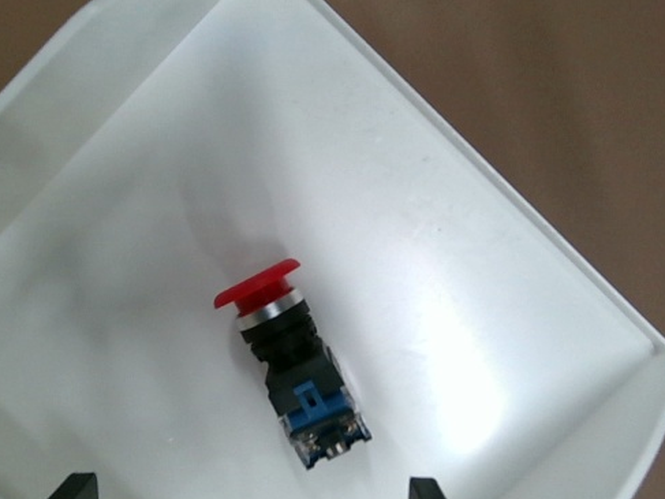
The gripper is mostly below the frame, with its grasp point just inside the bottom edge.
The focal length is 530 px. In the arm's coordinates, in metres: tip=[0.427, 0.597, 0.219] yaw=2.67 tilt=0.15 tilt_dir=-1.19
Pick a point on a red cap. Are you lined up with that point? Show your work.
Red cap: pixel (266, 287)
Going straight down, the gripper lands at: (287, 425)
Error right in the picture ≈ -0.003 m
Error up in the picture ≈ 0.063 m
Picture right, in the arm's axes = (cos(yaw), sin(yaw)) = (cos(2.67), sin(2.67)) = (-0.891, 0.454)
Picture up, in the arm's axes = (-sin(yaw), cos(yaw)) = (-0.454, -0.891)
Move = error right × picture right + error up × picture up = -0.003 × (-0.891, 0.454) + 0.063 × (-0.454, -0.891) = (-0.026, -0.057) m
Goal = tip + move = (0.427, 0.597) + (-0.026, -0.057) = (0.401, 0.540) m
Length of the move = √((-0.026)² + (-0.057)²) = 0.063 m
Lined up (within 0.02 m)? 0.063 ≥ 0.02, so no
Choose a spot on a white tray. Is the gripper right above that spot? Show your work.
White tray: pixel (205, 131)
Going straight down, the gripper lands at: (287, 425)
Error right in the picture ≈ -0.035 m
Error up in the picture ≈ 0.135 m
Picture right, in the arm's axes = (cos(yaw), sin(yaw)) = (cos(2.67), sin(2.67)) = (-0.891, 0.454)
Picture up, in the arm's axes = (-sin(yaw), cos(yaw)) = (-0.454, -0.891)
Move = error right × picture right + error up × picture up = -0.035 × (-0.891, 0.454) + 0.135 × (-0.454, -0.891) = (-0.030, -0.136) m
Goal = tip + move = (0.427, 0.597) + (-0.030, -0.136) = (0.397, 0.461) m
Length of the move = √((-0.030)² + (-0.136)²) = 0.139 m
Lined up (within 0.02 m)? 0.139 ≥ 0.02, so no
